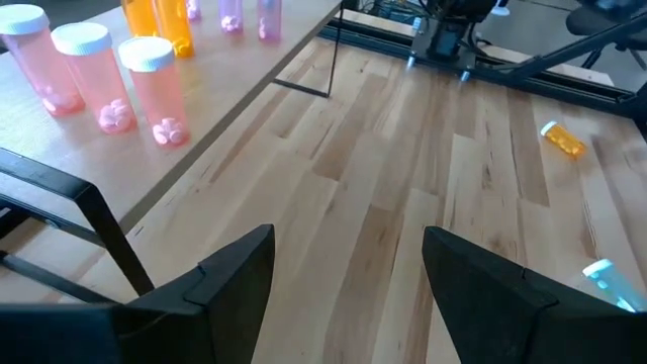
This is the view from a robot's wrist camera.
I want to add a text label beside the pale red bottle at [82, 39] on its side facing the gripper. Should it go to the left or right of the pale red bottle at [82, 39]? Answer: right
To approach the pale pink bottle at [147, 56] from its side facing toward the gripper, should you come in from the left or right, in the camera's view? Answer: right
